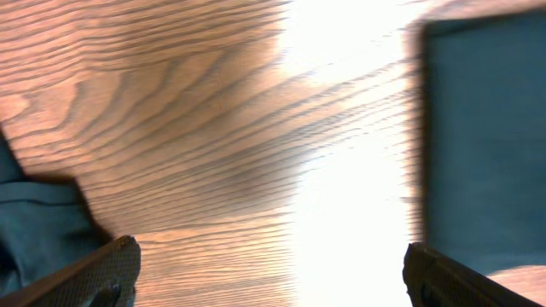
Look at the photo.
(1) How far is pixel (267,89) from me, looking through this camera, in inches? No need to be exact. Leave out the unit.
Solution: 7
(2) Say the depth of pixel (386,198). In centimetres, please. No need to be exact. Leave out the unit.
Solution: 21
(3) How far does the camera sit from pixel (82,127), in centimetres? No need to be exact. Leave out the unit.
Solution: 18
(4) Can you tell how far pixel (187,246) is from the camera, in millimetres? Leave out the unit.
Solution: 230
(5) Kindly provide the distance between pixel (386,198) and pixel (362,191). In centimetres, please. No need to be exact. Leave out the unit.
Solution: 2
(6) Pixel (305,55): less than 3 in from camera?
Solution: No.
